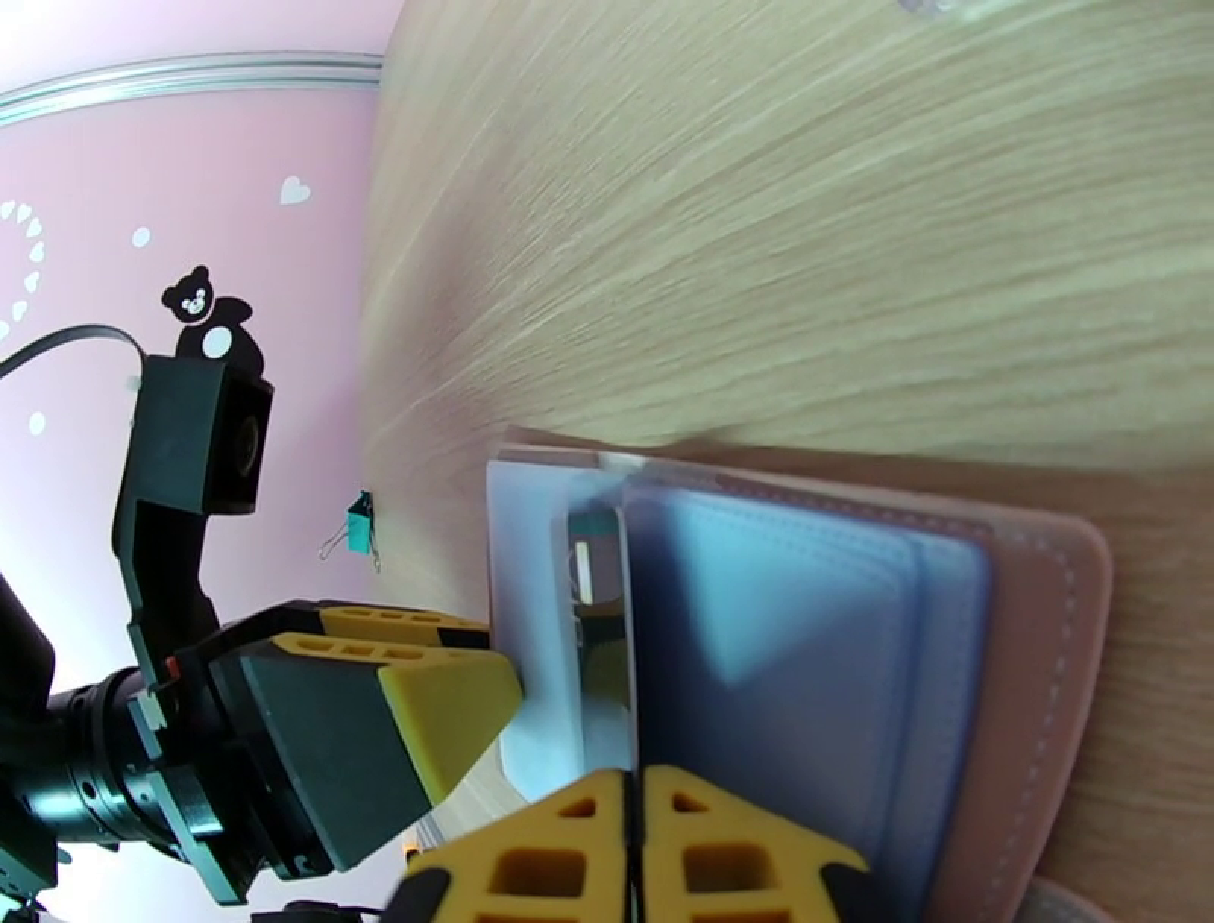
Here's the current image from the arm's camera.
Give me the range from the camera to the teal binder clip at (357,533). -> 472 millimetres.
